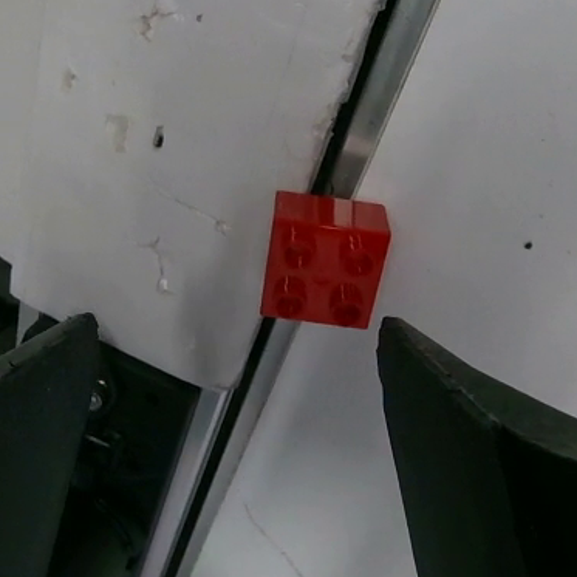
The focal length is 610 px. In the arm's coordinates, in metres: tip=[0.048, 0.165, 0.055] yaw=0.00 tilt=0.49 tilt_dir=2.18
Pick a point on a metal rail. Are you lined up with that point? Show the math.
Metal rail: pixel (399, 40)
Spot straight below the gripper: (263, 282)
Offset right in the picture ≈ 0.029 m
Offset up in the picture ≈ 0.061 m
Picture right, in the arm's axes = (cos(yaw), sin(yaw)) = (cos(0.00), sin(0.00)) = (1.000, 0.000)
Picture up, in the arm's axes = (-sin(yaw), cos(yaw)) = (0.000, 1.000)
Move = offset right × picture right + offset up × picture up = 0.029 × (1.000, 0.000) + 0.061 × (0.000, 1.000) = (0.029, 0.061) m
New position = tip + move = (0.048, 0.165) + (0.029, 0.061) = (0.077, 0.226) m
Length of the move = √(0.029² + 0.061²) = 0.068 m
Lined up (within 0.02 m)? 0.068 ≥ 0.02, so no
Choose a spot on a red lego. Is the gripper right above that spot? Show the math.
Red lego: pixel (325, 259)
Spot straight below the gripper: (263, 282)
Offset right in the picture ≈ 0.016 m
Offset up in the picture ≈ 0.008 m
Picture right, in the arm's axes = (cos(yaw), sin(yaw)) = (cos(0.00), sin(0.00)) = (1.000, 0.000)
Picture up, in the arm's axes = (-sin(yaw), cos(yaw)) = (0.000, 1.000)
Move = offset right × picture right + offset up × picture up = 0.016 × (1.000, 0.000) + 0.008 × (0.000, 1.000) = (0.016, 0.008) m
New position = tip + move = (0.048, 0.165) + (0.016, 0.008) = (0.064, 0.173) m
Length of the move = √(0.016² + 0.008²) = 0.018 m
Lined up (within 0.02 m)? 0.018 < 0.02, so yes
